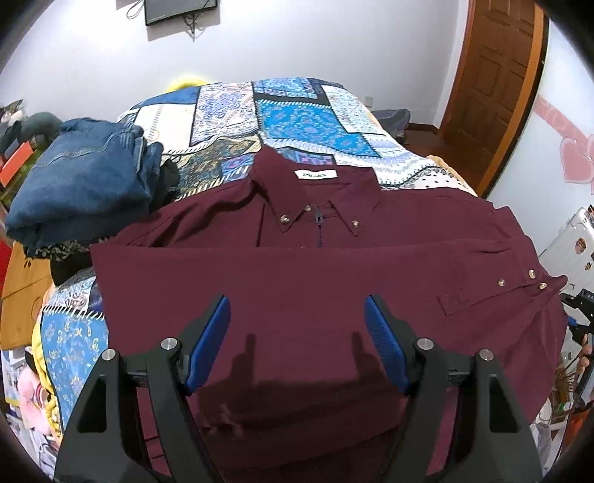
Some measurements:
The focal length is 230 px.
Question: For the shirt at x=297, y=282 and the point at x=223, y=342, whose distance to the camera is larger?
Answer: The shirt at x=297, y=282.

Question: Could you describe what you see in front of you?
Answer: A maroon collared shirt is spread out in front of my two black gripper fingers, which have blue pads. Behind it is a blue and white patchwork-patterned cover, with a pile of folded denim and other items to the left. In the background there are a white wall and a brown wooden door, with pink heart decorations on the wall at the right.

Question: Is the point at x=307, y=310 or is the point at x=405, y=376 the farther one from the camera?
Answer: The point at x=307, y=310.

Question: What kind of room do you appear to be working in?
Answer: A bedroom, by the look of it.

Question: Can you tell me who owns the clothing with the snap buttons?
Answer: No, the photo can't show who owns it.

